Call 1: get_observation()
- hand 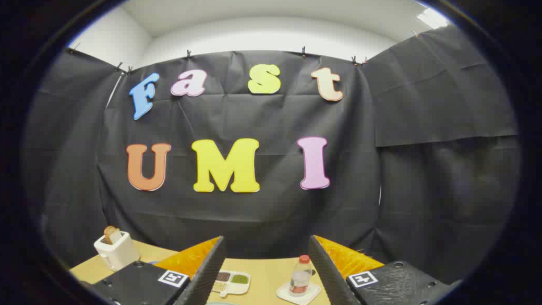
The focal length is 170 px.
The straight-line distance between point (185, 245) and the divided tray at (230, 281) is 0.420 metres.
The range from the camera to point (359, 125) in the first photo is 0.912 metres.
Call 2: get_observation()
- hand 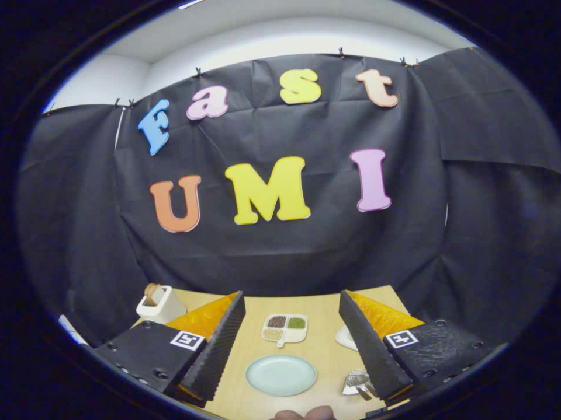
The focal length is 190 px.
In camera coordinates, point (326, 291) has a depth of 0.838 metres.
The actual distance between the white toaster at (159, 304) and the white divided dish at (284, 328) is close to 0.454 metres.
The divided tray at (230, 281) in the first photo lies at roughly 0.408 metres from the camera.
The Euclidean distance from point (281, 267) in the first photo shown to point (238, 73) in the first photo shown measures 1.200 metres.
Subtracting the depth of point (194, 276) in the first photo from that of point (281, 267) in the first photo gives 0.482 metres.
